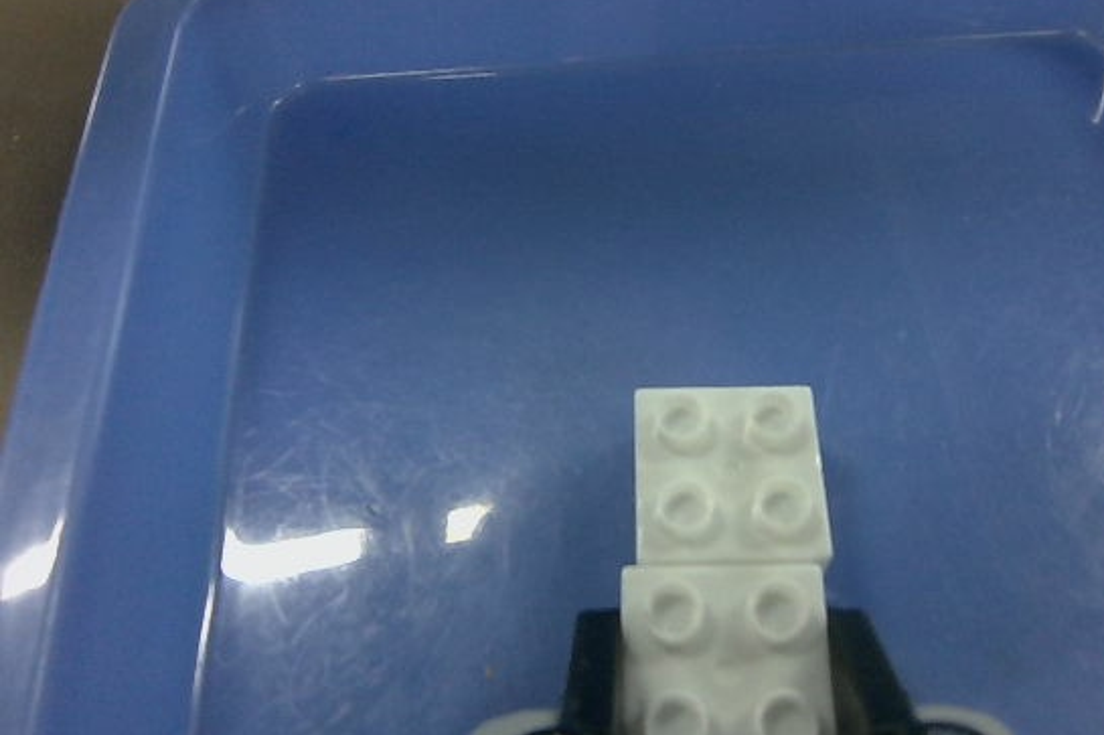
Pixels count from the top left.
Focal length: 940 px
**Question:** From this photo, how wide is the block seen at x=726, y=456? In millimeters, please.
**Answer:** 31

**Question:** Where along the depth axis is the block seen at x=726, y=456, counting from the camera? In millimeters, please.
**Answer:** 161

